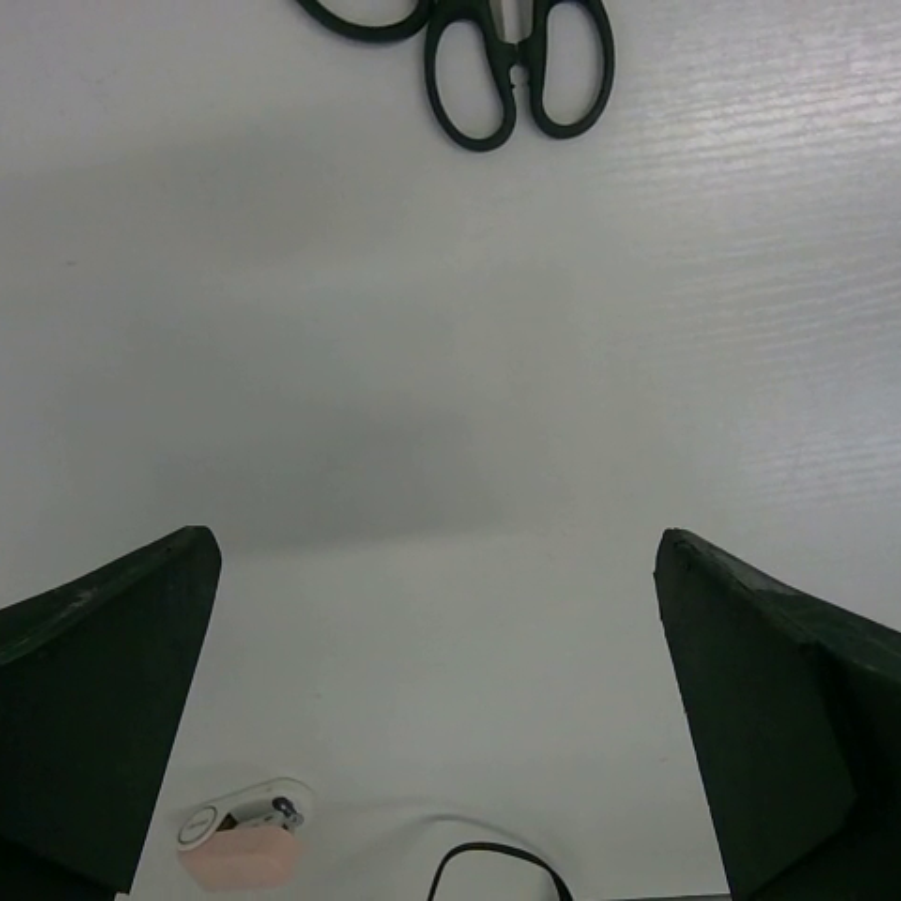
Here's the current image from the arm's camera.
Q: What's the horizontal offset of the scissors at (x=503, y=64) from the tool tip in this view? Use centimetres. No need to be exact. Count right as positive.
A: 2
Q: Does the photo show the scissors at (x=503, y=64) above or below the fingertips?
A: above
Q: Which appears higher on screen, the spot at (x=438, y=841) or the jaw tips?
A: the jaw tips
